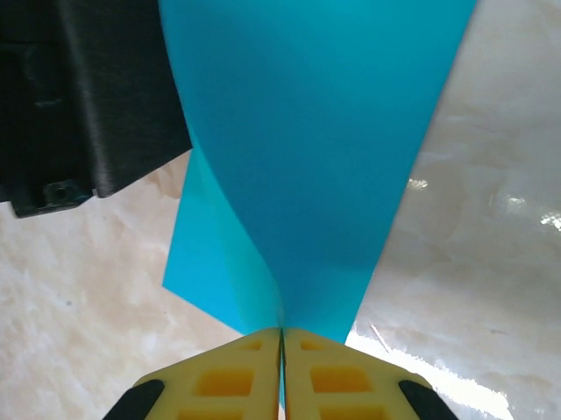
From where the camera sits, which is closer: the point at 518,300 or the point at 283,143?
the point at 518,300

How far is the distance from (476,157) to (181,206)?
124 mm

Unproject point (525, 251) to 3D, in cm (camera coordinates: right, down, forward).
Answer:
(7.7, 1.2, 10.7)

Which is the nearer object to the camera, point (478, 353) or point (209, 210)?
point (478, 353)

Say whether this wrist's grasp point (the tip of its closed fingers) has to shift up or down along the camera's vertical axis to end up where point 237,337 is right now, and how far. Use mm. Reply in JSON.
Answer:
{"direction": "down", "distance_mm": 22}

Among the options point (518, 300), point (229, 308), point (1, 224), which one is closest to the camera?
point (518, 300)

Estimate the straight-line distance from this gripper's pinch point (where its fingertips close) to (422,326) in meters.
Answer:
0.059

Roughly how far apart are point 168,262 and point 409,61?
0.137 m

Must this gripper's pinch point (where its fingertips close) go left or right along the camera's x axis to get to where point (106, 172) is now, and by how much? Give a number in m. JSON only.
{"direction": "left", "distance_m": 0.047}

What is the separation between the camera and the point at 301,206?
5.45 inches

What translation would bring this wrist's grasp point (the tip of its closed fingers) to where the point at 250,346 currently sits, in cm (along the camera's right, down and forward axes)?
(-0.8, -0.5, -1.5)

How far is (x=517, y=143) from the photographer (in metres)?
0.105

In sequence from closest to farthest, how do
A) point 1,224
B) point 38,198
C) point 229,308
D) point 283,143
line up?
point 38,198 < point 283,143 < point 229,308 < point 1,224

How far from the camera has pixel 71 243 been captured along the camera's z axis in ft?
0.665

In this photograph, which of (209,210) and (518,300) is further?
(209,210)

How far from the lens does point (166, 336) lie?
17.9 centimetres

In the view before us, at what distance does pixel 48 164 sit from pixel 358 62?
0.332ft

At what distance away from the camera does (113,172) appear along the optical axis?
0.303ft

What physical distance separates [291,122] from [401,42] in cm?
4.7

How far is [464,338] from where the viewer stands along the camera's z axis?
118 millimetres

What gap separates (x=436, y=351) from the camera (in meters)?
0.122

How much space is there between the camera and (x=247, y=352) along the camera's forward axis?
0.246ft

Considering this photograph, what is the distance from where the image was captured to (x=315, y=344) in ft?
0.260

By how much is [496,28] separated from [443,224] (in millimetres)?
62

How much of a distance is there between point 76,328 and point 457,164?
8.89 inches

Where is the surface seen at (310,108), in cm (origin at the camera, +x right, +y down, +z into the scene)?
(1.1, -4.0, 13.1)

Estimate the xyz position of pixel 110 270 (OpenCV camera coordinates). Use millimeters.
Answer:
(-95, 32, 191)
